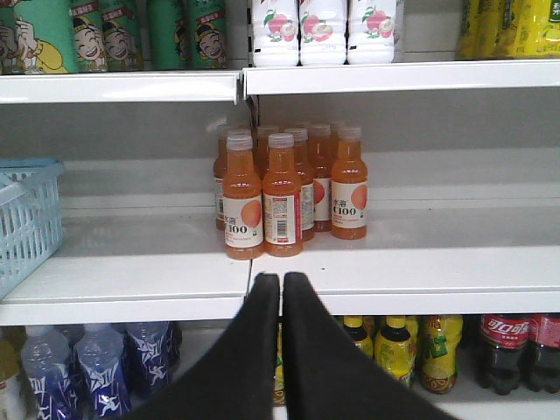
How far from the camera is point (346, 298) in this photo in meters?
0.591

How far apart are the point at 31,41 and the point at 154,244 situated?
0.372 meters

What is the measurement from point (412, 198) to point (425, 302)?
1.175 ft

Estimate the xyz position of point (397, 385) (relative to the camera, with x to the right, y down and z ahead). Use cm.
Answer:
(1.9, 2.9, 6.7)

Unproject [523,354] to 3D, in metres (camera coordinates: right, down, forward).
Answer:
(0.445, 0.286, 0.790)

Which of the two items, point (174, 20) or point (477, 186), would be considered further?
point (477, 186)

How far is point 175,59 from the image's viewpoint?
0.777 m

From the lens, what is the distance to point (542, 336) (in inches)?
30.02

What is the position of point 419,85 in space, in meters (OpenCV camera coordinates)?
(0.162, -0.128, 0.496)

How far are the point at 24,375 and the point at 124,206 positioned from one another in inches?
13.88

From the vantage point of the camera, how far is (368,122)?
0.866m

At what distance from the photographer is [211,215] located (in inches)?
35.28

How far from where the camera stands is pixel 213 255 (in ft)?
2.342

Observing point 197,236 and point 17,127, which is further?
point 17,127

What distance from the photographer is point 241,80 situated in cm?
51.4

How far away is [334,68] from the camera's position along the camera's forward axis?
497 mm

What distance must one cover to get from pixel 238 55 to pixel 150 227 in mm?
369

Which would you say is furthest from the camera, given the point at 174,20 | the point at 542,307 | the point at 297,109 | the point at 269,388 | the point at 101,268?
the point at 297,109

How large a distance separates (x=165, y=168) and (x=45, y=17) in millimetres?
406

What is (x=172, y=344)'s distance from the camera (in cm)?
86.5

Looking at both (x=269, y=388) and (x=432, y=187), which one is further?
(x=432, y=187)

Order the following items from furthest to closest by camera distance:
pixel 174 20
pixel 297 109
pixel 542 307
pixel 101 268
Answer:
pixel 297 109
pixel 174 20
pixel 101 268
pixel 542 307

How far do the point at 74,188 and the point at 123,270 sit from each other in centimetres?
32.0
